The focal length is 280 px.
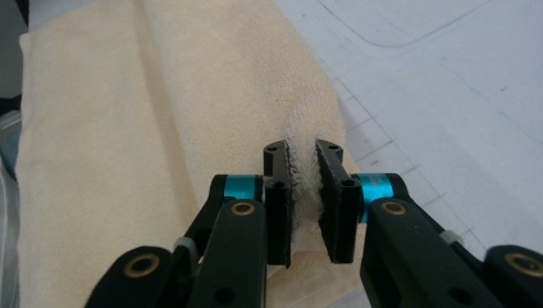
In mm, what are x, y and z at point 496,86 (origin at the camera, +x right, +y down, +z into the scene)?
(131, -39, 161)

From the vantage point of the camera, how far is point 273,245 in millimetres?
80

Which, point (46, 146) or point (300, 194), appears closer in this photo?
point (300, 194)

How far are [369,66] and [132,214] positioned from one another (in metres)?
0.182

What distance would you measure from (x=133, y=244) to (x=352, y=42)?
0.646 ft

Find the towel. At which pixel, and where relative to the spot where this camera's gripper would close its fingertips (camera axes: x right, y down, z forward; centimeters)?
[160,128], offset (-9.0, -2.5, 9.1)

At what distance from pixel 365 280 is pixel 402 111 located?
12.4 centimetres

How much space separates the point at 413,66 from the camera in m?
0.179

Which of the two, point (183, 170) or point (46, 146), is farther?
point (46, 146)

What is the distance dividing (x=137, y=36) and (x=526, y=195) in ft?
1.023

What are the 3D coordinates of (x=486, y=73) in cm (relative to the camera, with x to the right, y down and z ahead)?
(12.9, -4.8, 16.6)

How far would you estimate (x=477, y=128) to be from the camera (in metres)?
0.153

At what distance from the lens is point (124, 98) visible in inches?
8.96

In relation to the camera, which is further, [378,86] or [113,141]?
[113,141]

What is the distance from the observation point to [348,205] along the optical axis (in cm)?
7.8

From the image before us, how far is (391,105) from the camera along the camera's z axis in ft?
0.558

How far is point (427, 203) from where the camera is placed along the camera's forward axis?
142 mm

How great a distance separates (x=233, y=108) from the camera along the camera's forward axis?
16.7 centimetres
